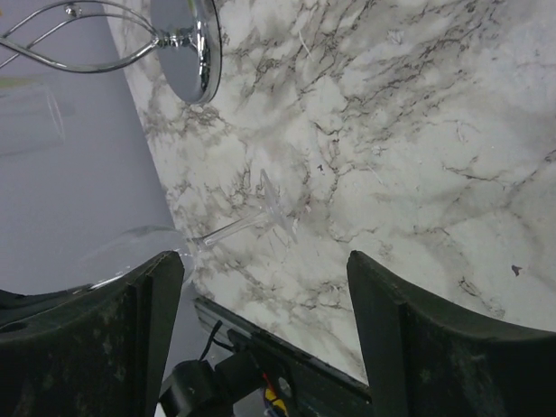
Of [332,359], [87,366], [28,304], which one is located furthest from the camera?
[332,359]

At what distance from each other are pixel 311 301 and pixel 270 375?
0.215 metres

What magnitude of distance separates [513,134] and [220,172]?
0.346 meters

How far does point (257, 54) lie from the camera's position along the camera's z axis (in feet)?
1.024

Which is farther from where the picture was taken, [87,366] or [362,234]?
[362,234]

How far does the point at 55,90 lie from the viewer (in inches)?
26.81

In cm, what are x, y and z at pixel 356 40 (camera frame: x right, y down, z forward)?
(4.9, -10.5, 22.2)

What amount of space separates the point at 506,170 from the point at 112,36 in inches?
31.34

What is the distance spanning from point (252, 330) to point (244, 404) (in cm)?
24.9

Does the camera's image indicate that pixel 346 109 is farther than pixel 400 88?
Yes

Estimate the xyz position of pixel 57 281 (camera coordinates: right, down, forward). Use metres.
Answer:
(-0.424, 0.139, 0.669)

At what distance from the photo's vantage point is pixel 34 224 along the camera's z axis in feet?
2.150

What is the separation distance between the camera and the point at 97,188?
2.328ft

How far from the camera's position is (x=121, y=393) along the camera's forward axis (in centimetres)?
9.0

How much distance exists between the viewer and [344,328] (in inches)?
13.10

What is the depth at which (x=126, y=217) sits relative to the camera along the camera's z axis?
28.89 inches

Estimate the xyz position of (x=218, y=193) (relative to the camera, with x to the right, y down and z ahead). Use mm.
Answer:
(-81, -20, 484)

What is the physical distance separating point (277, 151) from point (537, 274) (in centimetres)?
22.3

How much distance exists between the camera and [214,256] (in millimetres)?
584

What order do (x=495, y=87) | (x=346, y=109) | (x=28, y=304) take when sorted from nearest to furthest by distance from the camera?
1. (x=495, y=87)
2. (x=346, y=109)
3. (x=28, y=304)

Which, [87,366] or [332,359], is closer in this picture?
[87,366]

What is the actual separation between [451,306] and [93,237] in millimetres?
742

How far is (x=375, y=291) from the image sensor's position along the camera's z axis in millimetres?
106
